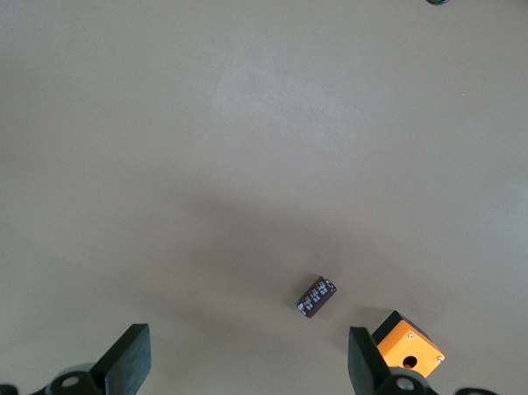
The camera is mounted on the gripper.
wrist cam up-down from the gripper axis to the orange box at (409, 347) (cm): 17.3 down
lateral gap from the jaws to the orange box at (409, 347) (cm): 20.8 to the right
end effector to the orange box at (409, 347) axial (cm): 30.4
